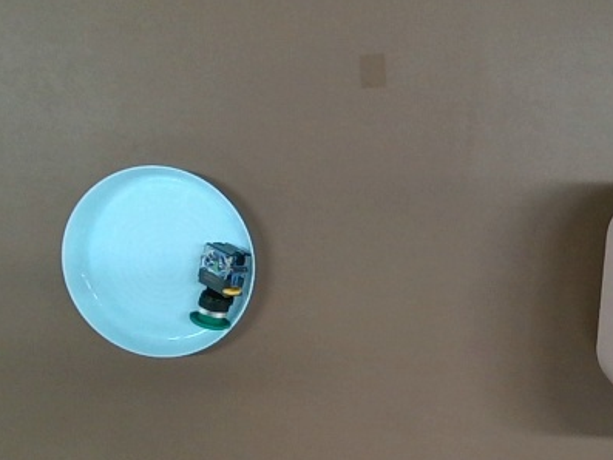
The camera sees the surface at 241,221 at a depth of 570 millimeters.
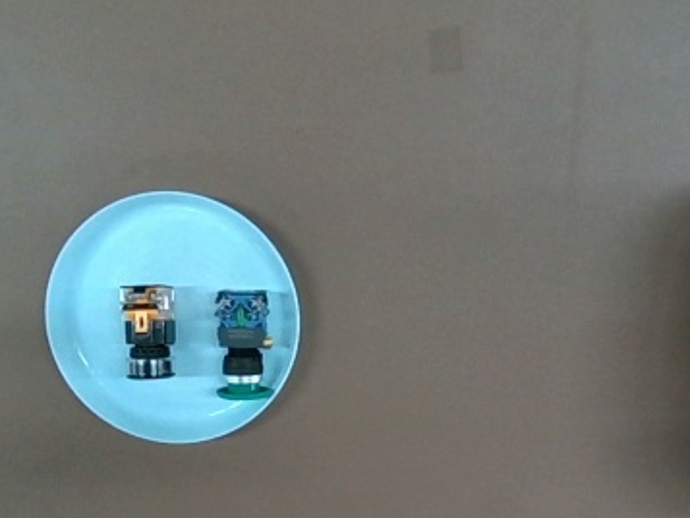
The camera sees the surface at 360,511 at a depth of 566 millimeters.
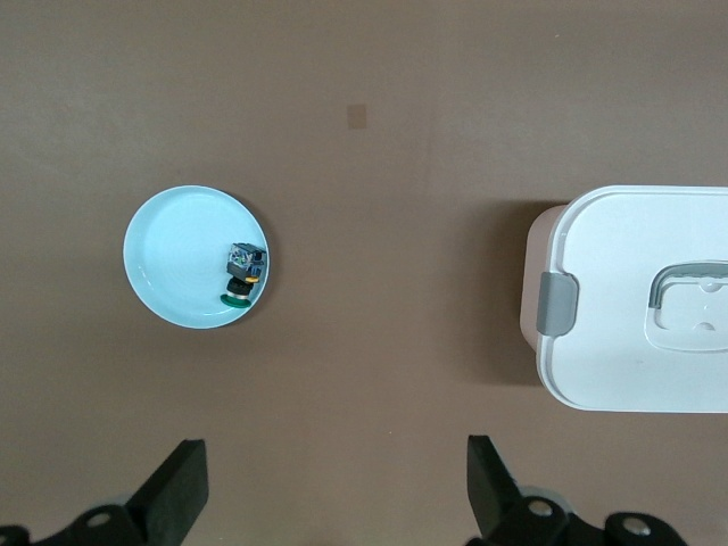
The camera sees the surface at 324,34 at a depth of 528 millimeters.
